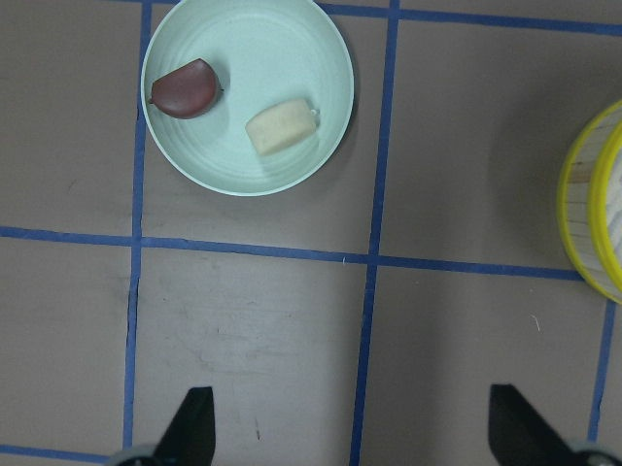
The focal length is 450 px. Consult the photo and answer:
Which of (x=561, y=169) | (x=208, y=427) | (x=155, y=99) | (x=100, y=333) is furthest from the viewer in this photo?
(x=100, y=333)

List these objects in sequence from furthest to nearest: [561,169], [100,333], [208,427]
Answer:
1. [100,333]
2. [561,169]
3. [208,427]

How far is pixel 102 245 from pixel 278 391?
9.23 inches

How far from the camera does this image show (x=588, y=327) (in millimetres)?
447

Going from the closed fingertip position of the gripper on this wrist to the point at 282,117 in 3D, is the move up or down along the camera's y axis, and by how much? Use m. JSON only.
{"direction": "up", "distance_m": 0.162}

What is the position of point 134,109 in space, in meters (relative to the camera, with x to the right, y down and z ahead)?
(-0.179, -0.122, 0.446)

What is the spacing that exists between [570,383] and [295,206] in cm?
33.0

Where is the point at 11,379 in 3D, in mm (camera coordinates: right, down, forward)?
(-322, 156, 473)

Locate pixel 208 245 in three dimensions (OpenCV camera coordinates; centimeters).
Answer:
(-10.8, 1.3, 45.4)

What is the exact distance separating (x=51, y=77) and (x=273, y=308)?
1.049 feet

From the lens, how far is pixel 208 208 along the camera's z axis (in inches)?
17.77

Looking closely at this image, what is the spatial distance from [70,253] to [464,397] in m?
0.428

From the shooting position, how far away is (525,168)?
43.7cm

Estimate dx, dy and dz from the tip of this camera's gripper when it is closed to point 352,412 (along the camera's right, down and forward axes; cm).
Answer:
(2.6, 12.7, 30.3)

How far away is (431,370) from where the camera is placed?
45.7cm

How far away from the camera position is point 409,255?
44.8cm

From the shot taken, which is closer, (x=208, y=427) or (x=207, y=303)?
(x=208, y=427)

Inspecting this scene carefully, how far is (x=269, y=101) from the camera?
0.439 meters

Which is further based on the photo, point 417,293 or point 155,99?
point 417,293

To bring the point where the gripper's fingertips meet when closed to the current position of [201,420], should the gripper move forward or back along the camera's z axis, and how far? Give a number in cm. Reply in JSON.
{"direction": "back", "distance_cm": 3.1}

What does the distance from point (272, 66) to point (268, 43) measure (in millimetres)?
22

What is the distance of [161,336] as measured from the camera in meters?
0.463

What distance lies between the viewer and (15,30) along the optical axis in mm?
443

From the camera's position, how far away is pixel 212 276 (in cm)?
45.7

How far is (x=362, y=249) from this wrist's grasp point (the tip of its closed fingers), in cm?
29.4

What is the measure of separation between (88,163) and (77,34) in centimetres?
12.7
